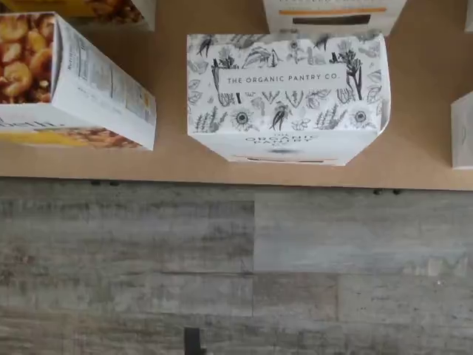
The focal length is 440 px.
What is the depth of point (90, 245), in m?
0.547
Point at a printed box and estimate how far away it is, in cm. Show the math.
Position in the image: (271, 97)
Endpoints: (188, 100), (389, 100)
Apparent size = 389 - 188 = 201 px
Real size ≈ 12.2 cm
Distance = focal length × real size / apparent size = 440 × 12.2 / 201 = 26.7 cm
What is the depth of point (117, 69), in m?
0.364
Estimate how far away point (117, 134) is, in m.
0.373
